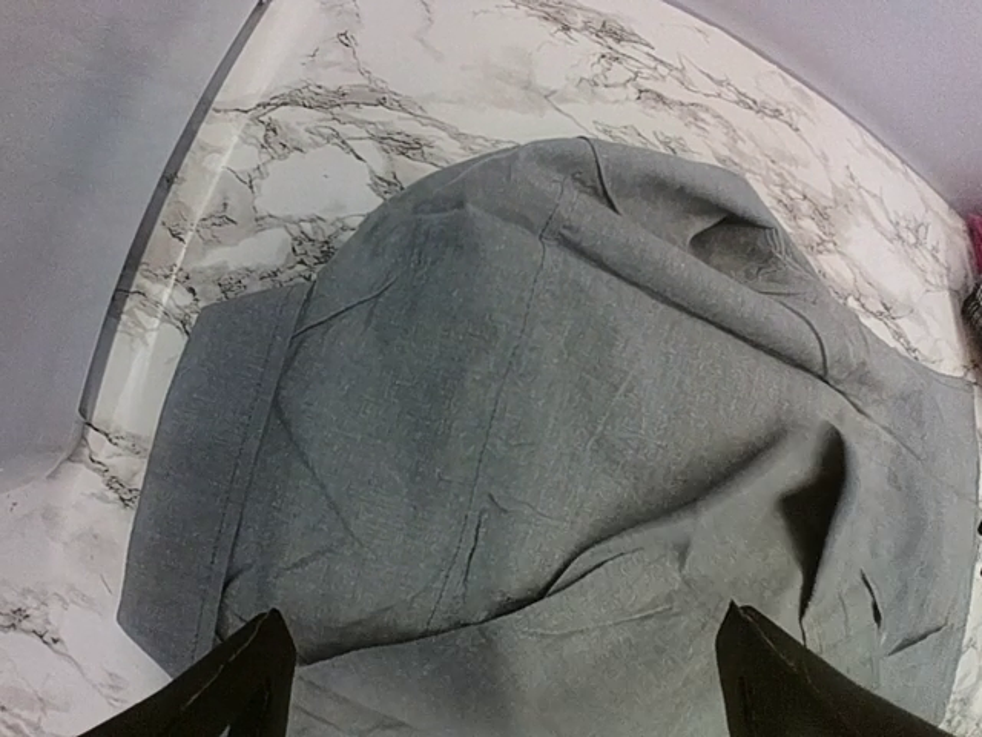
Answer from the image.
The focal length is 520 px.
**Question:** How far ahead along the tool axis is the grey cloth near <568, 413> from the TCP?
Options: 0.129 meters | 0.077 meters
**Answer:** 0.129 meters

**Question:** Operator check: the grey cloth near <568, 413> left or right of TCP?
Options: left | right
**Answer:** right

